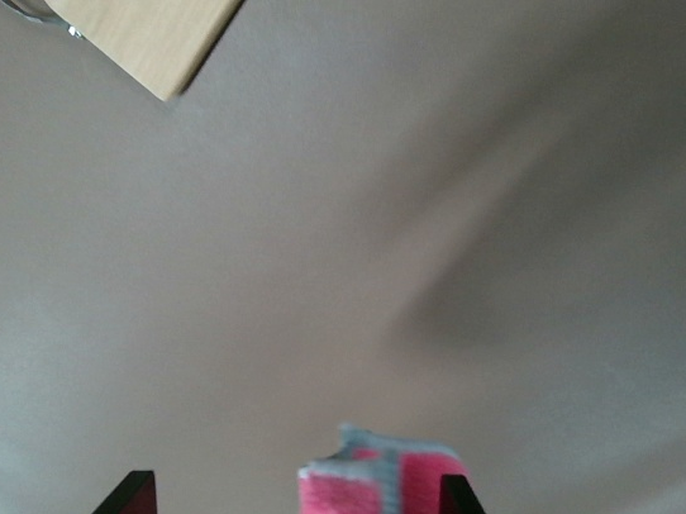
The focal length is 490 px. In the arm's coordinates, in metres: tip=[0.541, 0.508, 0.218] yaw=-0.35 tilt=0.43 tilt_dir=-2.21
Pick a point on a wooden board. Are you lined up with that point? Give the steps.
Wooden board: pixel (158, 38)
Where the gripper would land: (354, 238)
Offset right in the image: about -0.116 m
Offset up in the image: about 0.127 m
Image right, in the arm's axes = (cos(yaw), sin(yaw)) = (cos(-0.35), sin(-0.35)) = (0.939, -0.343)
Image up, in the arm's axes = (-sin(yaw), cos(yaw)) = (0.343, 0.939)
Move = offset right * image right + offset up * image up = -0.116 * (0.939, -0.343) + 0.127 * (0.343, 0.939) = (-0.065, 0.159) m
Goal = tip + move = (0.541, 0.508) + (-0.065, 0.159) = (0.476, 0.667) m
Distance to move = sqrt((-0.065)^2 + 0.159^2) = 0.172 m
Lined up (within 0.02 m)? 0.172 >= 0.02, so no
